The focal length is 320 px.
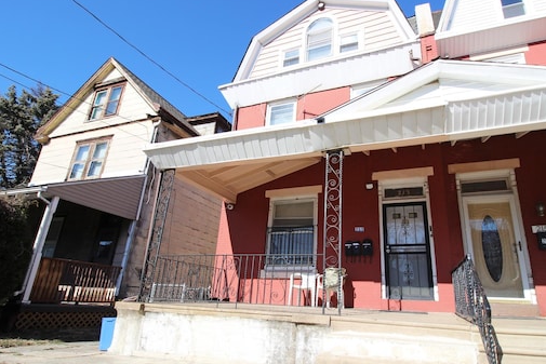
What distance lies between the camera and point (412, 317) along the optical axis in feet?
13.9

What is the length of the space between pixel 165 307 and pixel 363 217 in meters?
4.12

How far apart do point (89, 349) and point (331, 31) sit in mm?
9871

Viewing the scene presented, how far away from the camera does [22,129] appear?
81.1 feet

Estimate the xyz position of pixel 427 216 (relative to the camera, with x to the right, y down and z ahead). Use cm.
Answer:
(310, 69, 626)

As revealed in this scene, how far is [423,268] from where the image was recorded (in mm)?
6014

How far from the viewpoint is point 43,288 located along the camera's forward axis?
8.35 m

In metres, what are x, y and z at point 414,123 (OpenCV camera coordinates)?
(2.16, -0.88, 4.83)

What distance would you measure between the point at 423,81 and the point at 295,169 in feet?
11.5

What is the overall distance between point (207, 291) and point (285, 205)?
2698 millimetres

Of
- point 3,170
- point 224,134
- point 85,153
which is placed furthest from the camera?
point 3,170

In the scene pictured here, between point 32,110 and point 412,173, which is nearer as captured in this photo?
point 412,173

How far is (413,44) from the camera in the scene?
25.8 ft

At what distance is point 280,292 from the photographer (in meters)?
6.94

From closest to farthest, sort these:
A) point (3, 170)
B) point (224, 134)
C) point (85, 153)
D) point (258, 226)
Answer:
point (224, 134), point (258, 226), point (85, 153), point (3, 170)

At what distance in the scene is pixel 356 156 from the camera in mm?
7188

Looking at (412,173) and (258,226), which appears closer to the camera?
(412,173)

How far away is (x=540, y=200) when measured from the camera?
5.54 meters

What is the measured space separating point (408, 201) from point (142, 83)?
41.8ft

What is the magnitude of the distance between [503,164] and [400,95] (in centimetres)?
267

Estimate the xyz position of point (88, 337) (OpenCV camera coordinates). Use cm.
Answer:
(-440, 374, 785)

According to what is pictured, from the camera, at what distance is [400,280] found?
20.1ft
